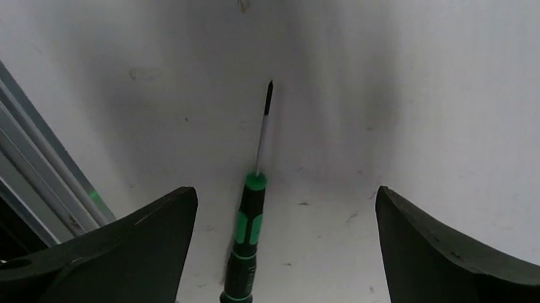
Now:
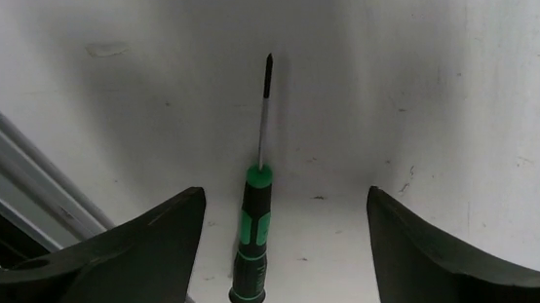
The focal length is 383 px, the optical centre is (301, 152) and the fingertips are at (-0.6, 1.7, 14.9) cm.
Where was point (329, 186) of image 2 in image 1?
[313, 193]
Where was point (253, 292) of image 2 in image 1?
[243, 293]
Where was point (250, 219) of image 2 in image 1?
[246, 219]
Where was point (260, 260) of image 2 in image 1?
[251, 260]
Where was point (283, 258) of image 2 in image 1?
[269, 263]
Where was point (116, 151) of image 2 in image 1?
[136, 158]
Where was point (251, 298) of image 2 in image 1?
[241, 299]
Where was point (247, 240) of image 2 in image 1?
[241, 239]
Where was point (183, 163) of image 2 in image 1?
[193, 169]
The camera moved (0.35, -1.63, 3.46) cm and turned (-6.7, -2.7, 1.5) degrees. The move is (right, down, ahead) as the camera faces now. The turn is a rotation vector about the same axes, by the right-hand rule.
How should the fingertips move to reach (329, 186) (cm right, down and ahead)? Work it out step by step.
In image 1: (313, 193)
Lens distortion: small
Corrected for the turn = (313, 193) rotated by (6.7, 2.7, -1.5) degrees = (331, 148)
Parallax in y = 148 - 186 = -38 px
Pixels from centre = 148 - 152 = -4 px
Depth = (focal length × move down - pixels from centre × move ahead) / parallax = (383 × (-1.63) - (-4) × 3.46) / (-38) = (-624.29 - (-13.84)) / (-38) = -610.45 / (-38) = 16.1 cm
Right of the camera = (x - centre x) × depth / focal length = (329 - 301) × 16.1 / 383 = 1.2 cm
Down from the camera = (y - centre y) × depth / focal length = (186 - 152) × 16.1 / 383 = 1.4 cm
From the fingertips = (right, down, depth) - fingertips = (1.2, 1.4, 16.1) - (-0.6, 1.7, 14.9) = (1.8, -0.3, 1.2) cm
If I closed now, would that point be between the fingertips? maybe
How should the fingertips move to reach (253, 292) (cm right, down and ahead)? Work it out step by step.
In image 1: (243, 293)
Lens distortion: small
Corrected for the turn = (243, 293) rotated by (6.7, 2.7, -1.5) degrees = (266, 245)
Parallax in y = 245 - 292 = -47 px
Pixels from centre = 245 - 152 = 93 px
Depth = (focal length × move down - pixels from centre × move ahead) / parallax = (383 × (-1.63) - 93 × 3.46) / (-47) = (-624.29 - 321.78) / (-47) = -946.07 / (-47) = 20.1 cm
Right of the camera = (x - centre x) × depth / focal length = (253 - 301) × 20.1 / 383 = -2.5 cm
Down from the camera = (y - centre y) × depth / focal length = (292 - 152) × 20.1 / 383 = 7.3 cm
From the fingertips = (right, down, depth) - fingertips = (-2.5, 7.3, 20.1) - (-0.6, 1.7, 14.9) = (-1.9, 5.6, 5.2) cm
If I closed now, would that point be between the fingertips? no
